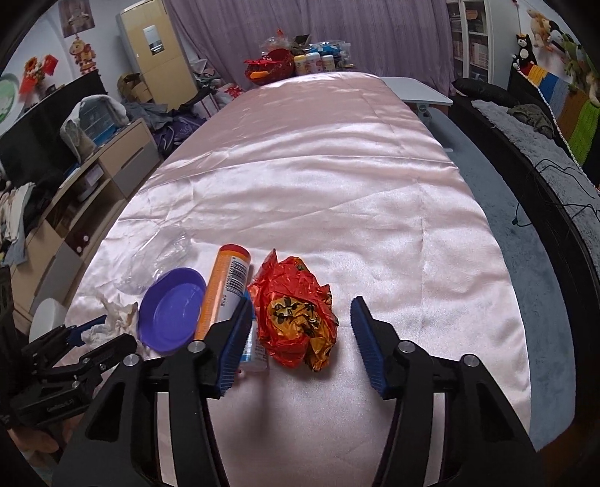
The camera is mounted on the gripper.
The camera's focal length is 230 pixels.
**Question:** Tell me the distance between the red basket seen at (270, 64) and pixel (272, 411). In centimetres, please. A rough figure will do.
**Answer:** about 103 cm

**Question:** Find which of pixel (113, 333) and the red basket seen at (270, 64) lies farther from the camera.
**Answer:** the red basket seen at (270, 64)

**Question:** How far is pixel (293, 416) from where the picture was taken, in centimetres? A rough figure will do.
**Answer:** about 11 cm

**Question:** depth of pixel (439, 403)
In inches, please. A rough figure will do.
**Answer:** about 4 in

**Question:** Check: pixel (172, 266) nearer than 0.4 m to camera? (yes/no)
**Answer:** yes

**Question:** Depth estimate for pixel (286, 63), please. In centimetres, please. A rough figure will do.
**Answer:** about 71 cm

